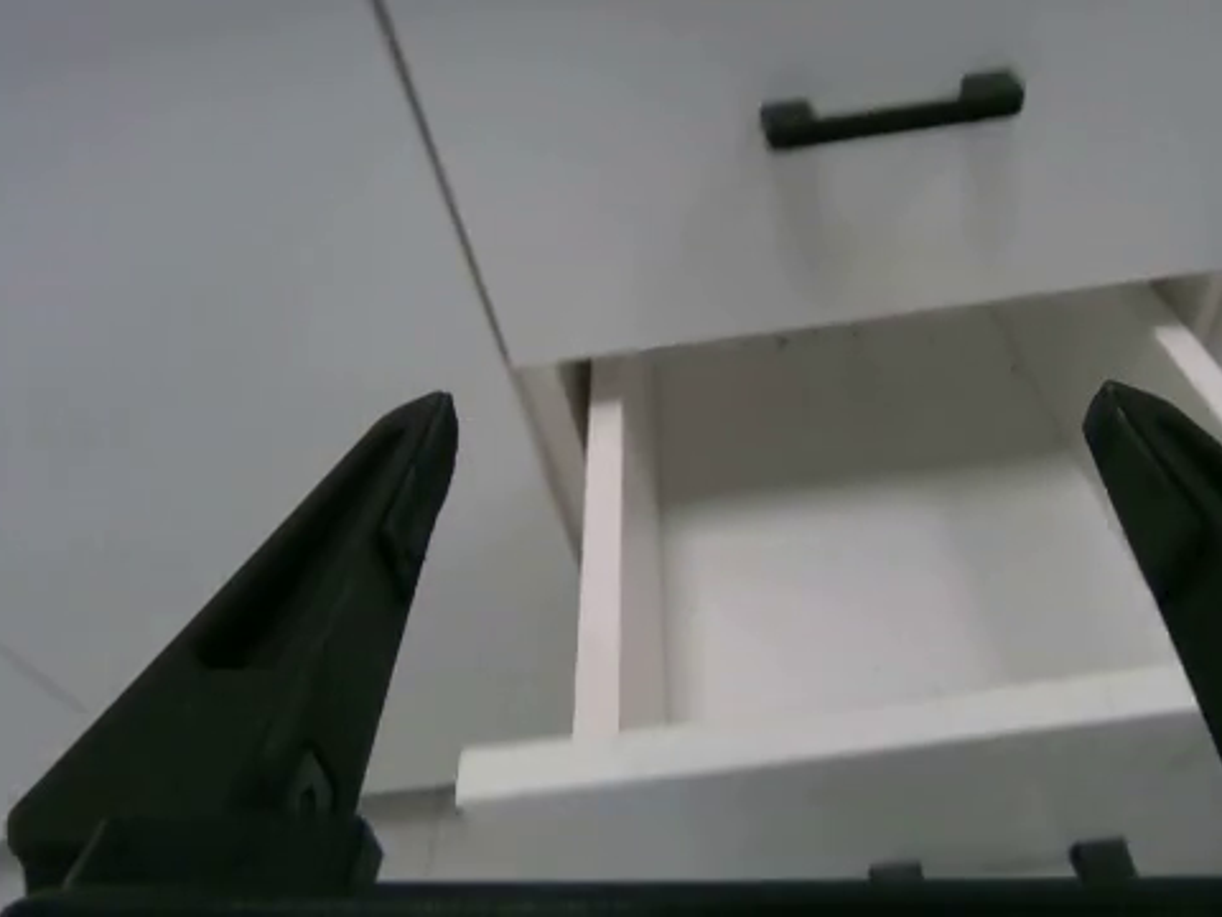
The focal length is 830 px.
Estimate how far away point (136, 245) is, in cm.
36.5
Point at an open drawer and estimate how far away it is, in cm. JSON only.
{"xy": [849, 561], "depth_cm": 53.3}
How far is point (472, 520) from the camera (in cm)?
49.2
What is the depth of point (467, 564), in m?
0.517
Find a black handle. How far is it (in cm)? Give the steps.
Location: (889, 113)
Endpoints: (763, 128), (1025, 90)
Apparent span = √((1025 - 763)² + (128 - 90)²) = 265 px
Actual span ≈ 10.7 cm
Depth = focal length × actual span / apparent span = 830 × 10.7 / 265 = 33.5 cm
